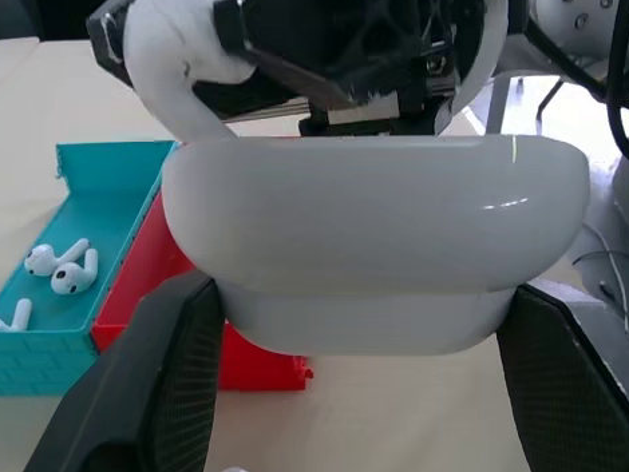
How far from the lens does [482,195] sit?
2.72 inches

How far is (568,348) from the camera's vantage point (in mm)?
71

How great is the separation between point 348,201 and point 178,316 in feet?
0.099

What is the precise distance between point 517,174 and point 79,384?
0.205ft

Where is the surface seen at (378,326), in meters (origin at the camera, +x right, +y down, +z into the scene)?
(0.010, 0.015, 0.085)

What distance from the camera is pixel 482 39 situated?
126 millimetres

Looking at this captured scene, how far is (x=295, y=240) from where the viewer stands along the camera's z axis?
7.2cm

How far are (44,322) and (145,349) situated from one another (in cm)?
24.4

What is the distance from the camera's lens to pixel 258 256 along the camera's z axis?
7.3cm

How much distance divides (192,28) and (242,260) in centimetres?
3.9

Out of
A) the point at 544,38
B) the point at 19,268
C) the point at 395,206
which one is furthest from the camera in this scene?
the point at 19,268

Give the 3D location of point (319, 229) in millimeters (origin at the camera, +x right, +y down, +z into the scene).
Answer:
(1, -1, 71)

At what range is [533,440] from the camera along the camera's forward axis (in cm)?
7.9

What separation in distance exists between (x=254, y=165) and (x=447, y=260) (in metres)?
0.029

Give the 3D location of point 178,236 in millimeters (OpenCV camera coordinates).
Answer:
(-19, 0, 74)

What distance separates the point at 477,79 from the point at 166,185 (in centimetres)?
9.2

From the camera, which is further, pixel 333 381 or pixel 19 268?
pixel 19 268

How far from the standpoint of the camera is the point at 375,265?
0.238 feet

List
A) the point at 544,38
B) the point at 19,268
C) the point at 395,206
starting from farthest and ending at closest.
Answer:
the point at 19,268 → the point at 544,38 → the point at 395,206

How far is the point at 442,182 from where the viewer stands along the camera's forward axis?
6.9 cm

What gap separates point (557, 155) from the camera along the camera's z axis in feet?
0.237

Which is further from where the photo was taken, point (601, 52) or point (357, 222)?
point (601, 52)

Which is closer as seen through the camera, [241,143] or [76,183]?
[241,143]
